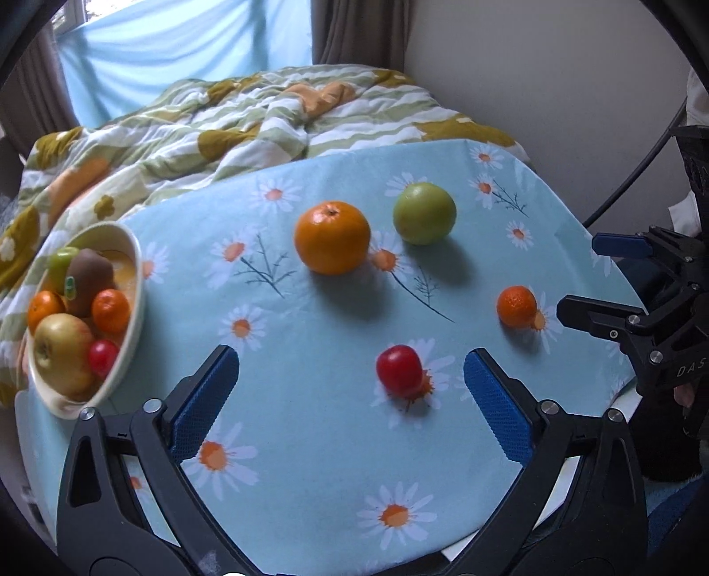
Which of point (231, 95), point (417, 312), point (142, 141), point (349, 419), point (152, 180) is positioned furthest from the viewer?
point (231, 95)

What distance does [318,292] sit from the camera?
0.699 ft

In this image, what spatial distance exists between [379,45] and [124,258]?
143.7cm

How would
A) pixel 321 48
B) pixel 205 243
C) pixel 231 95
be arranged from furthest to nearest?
1. pixel 321 48
2. pixel 231 95
3. pixel 205 243

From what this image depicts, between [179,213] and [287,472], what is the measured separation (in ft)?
0.876

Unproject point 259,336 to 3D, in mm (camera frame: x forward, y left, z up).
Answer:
(191, 70, -49)

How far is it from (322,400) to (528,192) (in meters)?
0.338

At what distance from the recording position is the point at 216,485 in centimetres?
12.8

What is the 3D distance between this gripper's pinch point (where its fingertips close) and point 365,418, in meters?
0.074

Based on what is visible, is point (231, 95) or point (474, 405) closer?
point (474, 405)

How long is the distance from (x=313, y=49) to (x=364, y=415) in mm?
1485

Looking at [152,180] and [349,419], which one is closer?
[349,419]

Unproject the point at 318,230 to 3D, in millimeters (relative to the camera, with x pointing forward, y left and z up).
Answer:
(188, 24, 28)

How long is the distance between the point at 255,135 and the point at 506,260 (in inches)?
23.84

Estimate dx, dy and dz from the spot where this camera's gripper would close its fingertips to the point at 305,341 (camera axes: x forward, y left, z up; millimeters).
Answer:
(61, 34, -17)

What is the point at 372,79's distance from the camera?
0.842m

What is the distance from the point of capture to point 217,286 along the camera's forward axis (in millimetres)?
209

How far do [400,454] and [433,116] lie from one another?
773 millimetres

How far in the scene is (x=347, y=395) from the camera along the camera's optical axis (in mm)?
173

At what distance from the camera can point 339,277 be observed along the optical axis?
22.1 cm

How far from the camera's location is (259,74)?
84.3 cm

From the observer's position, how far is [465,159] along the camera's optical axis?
0.326 metres

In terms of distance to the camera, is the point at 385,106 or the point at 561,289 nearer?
the point at 561,289

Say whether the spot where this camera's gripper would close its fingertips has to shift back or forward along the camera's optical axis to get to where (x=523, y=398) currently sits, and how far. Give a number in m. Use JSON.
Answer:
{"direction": "back", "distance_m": 0.061}

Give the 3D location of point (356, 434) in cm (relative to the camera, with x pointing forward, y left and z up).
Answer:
(15.9, -0.3, -10.9)

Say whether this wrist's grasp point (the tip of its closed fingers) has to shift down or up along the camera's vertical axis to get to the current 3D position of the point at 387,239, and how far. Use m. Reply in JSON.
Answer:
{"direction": "up", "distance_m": 0.063}

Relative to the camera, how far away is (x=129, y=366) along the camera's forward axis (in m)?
0.162
